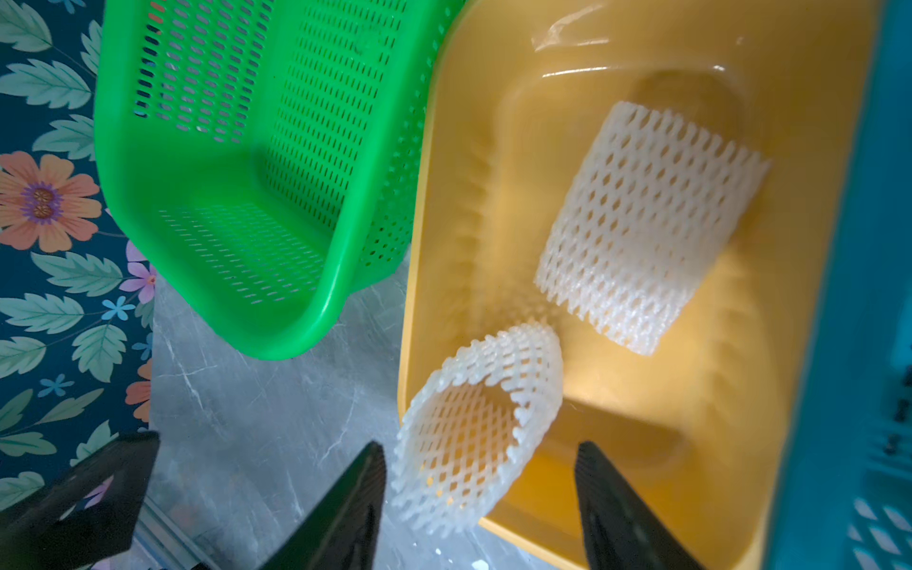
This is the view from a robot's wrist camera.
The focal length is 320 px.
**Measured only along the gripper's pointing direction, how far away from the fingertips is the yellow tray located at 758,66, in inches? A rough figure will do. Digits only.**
4

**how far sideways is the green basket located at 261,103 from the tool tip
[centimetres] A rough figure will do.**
left by 20

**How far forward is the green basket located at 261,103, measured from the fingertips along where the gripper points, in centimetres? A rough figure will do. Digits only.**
27

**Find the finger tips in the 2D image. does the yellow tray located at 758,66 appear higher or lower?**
higher

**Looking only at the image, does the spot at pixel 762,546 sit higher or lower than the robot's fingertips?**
lower

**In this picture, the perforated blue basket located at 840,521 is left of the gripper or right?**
right

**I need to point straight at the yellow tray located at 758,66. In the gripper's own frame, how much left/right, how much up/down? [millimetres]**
right by 123 / up by 103

